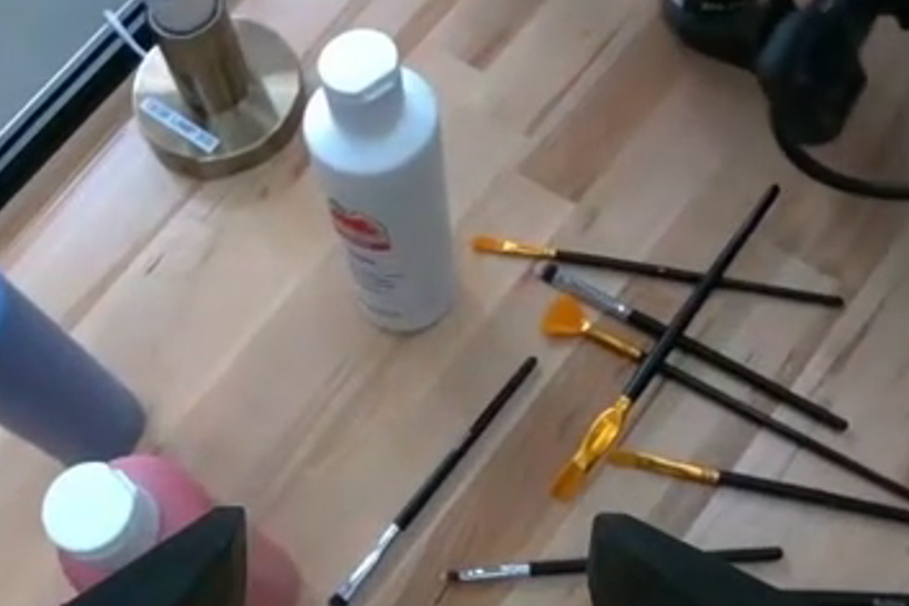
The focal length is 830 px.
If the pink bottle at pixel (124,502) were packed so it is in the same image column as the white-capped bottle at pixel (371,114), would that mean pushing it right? yes
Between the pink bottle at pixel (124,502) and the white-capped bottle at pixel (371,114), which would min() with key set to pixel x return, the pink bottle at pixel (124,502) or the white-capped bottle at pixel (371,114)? the pink bottle
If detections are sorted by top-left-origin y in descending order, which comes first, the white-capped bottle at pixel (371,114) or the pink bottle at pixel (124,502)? the pink bottle
